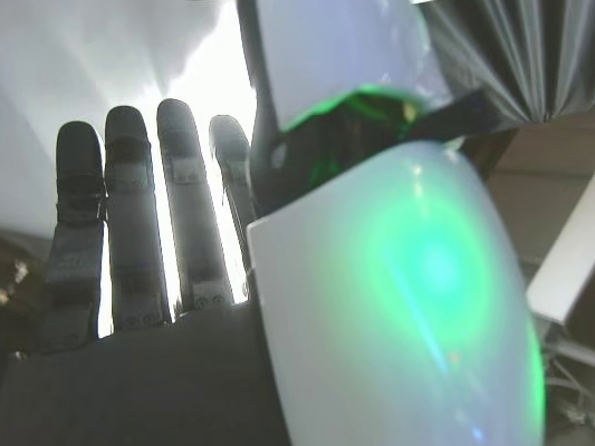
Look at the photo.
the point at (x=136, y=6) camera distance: 0.48 metres
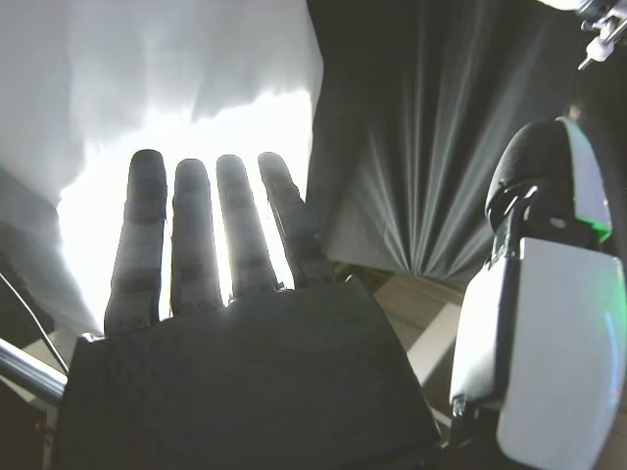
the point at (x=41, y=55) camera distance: 0.32 metres
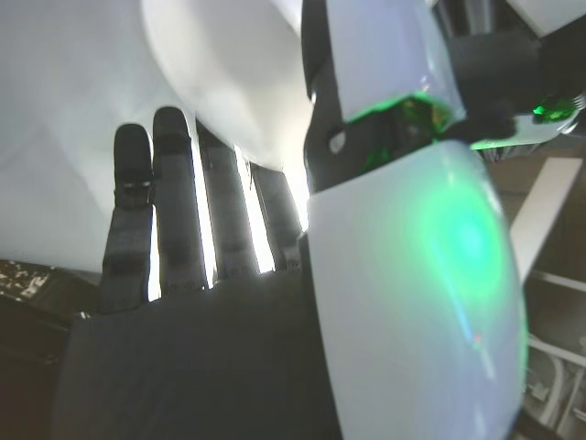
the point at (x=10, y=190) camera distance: 0.33 metres
